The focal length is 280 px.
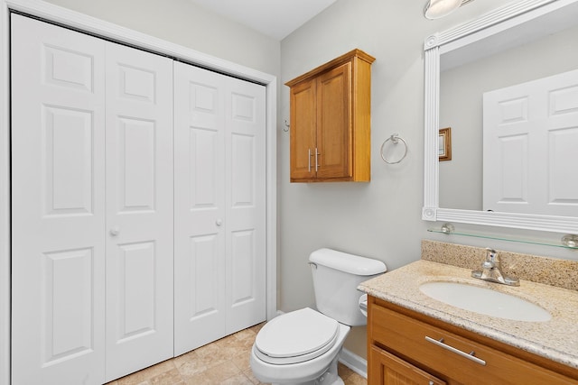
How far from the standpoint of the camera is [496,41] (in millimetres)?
1204

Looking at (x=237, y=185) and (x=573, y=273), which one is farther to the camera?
(x=237, y=185)

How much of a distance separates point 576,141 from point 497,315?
0.70 metres

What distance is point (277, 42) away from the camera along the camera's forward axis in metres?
2.38

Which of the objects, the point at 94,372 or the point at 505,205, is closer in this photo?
the point at 505,205

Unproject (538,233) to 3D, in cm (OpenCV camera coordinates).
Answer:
(100, 17, 110)

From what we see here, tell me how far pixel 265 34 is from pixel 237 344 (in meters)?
2.46

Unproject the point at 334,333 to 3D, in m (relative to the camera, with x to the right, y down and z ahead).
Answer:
(0.24, 0.73, 1.43)

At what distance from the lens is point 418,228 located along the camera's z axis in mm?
1467

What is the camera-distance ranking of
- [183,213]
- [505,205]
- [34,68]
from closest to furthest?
[505,205]
[34,68]
[183,213]

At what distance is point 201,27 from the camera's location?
1.96 m

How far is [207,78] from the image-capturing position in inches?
78.4

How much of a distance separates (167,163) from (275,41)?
140cm

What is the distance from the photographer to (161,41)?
177cm

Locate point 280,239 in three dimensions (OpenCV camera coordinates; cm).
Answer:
(-8, 41, 242)

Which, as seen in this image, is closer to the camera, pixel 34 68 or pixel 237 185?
pixel 34 68

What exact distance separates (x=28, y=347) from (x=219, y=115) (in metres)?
1.72

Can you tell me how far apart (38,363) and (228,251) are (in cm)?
118

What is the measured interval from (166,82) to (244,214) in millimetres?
1079

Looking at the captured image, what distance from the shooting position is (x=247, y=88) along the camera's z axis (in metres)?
2.20

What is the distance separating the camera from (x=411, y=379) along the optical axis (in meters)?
0.95

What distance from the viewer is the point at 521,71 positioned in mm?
1132

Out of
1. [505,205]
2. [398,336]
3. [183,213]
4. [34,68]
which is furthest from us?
[183,213]
